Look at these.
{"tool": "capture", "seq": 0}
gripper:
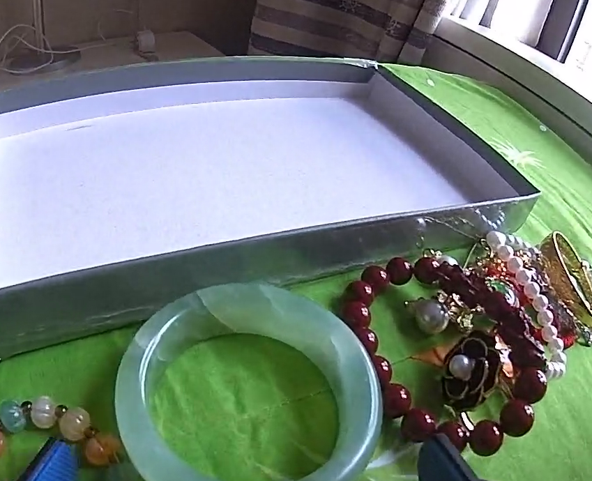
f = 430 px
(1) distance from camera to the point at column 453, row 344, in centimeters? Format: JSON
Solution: {"result_cm": 16.5}
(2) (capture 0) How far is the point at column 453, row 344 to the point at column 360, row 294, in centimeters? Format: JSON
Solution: {"result_cm": 4.5}
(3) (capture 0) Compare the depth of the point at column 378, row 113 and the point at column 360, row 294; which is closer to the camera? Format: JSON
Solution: {"result": "point at column 360, row 294"}
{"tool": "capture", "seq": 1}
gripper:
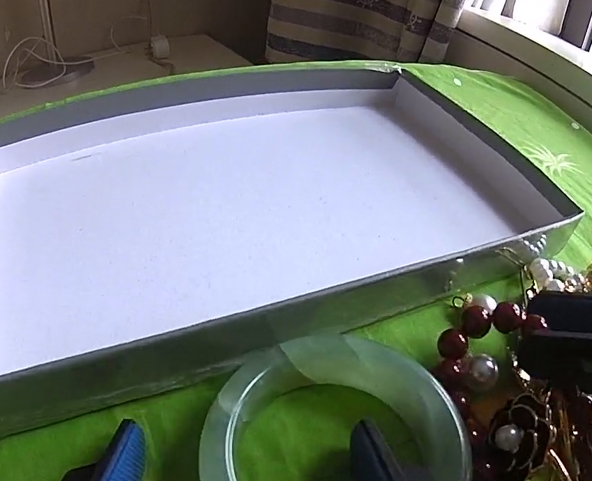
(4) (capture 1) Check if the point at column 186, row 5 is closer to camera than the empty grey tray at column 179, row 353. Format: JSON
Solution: {"result": false}
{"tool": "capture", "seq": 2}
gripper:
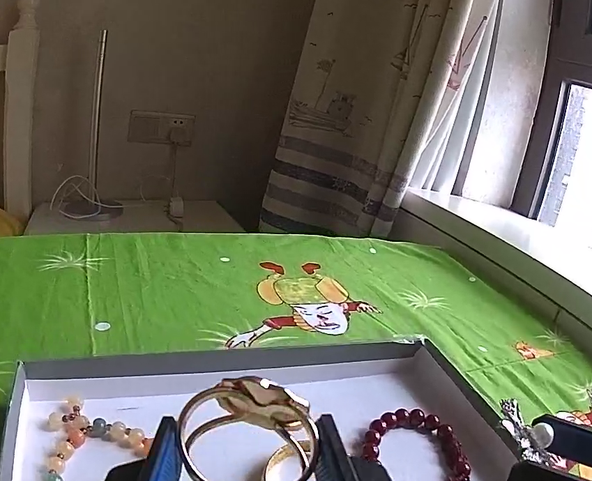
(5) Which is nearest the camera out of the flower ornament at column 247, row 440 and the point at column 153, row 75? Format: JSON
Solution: {"result": "flower ornament at column 247, row 440"}
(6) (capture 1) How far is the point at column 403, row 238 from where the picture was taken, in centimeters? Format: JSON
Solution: {"result_cm": 19.7}
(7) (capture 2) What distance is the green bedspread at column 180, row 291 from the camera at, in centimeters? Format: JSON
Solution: {"result_cm": 38.7}
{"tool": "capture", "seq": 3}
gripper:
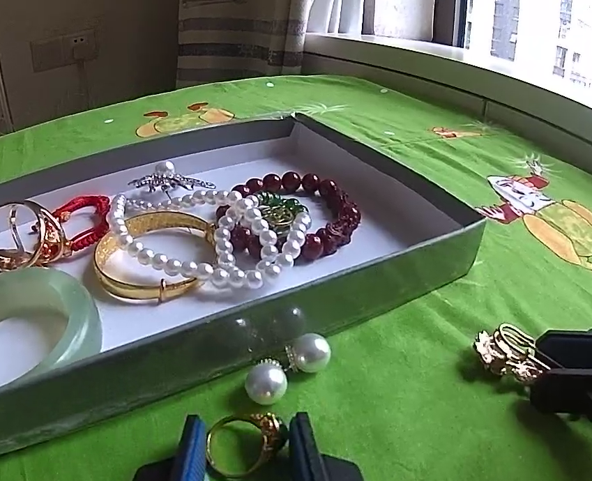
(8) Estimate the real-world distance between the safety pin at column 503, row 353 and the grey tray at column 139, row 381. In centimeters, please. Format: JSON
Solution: {"result_cm": 13.1}
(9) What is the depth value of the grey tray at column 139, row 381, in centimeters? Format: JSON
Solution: {"result_cm": 12.0}
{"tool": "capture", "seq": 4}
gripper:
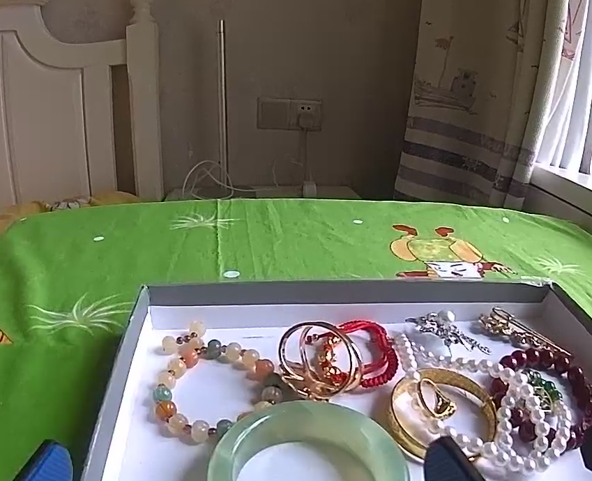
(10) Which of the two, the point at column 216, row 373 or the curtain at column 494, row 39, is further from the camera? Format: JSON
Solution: {"result": "curtain at column 494, row 39"}
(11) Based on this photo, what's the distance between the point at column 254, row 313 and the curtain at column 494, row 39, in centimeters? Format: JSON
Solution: {"result_cm": 85.4}
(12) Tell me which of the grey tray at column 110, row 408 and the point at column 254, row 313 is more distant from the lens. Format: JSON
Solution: {"result": "point at column 254, row 313"}
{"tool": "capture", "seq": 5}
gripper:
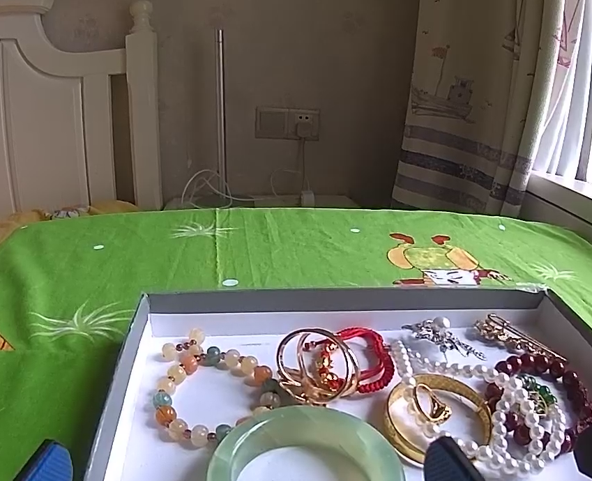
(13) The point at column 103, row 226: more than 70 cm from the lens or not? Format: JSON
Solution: {"result": false}
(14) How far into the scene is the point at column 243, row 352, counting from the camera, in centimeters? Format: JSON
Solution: {"result_cm": 24.4}
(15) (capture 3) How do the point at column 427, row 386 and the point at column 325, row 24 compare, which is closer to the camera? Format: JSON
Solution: {"result": "point at column 427, row 386"}
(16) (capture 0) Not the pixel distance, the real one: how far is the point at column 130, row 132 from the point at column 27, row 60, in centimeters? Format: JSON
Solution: {"result_cm": 71.3}
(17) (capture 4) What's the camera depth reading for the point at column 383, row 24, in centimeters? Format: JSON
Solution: {"result_cm": 110.1}
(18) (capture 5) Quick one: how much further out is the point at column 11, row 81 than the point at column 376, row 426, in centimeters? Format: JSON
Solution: {"result_cm": 75.3}
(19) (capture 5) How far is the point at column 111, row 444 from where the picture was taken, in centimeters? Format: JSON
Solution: {"result_cm": 15.1}
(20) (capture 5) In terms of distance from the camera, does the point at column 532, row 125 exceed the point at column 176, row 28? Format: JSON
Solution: {"result": false}
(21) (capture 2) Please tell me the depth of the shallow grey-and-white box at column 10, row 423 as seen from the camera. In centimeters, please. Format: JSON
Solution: {"result_cm": 16.3}
